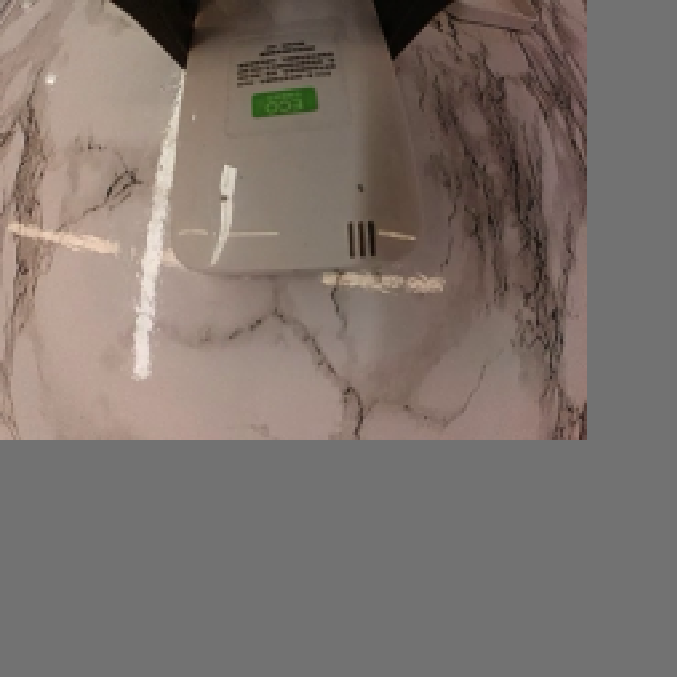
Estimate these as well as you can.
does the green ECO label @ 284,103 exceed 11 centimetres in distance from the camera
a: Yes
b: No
b
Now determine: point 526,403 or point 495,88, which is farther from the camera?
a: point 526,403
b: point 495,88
b
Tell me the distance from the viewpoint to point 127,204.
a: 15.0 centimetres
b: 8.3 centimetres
b
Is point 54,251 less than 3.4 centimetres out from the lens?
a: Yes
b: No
b
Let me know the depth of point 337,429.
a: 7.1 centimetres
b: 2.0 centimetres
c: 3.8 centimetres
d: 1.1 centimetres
a
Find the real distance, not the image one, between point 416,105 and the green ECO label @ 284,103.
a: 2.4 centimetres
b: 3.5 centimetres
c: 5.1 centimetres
c
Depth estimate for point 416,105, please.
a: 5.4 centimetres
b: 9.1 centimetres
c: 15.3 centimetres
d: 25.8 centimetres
b
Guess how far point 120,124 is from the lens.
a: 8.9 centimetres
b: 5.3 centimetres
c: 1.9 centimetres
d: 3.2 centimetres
a
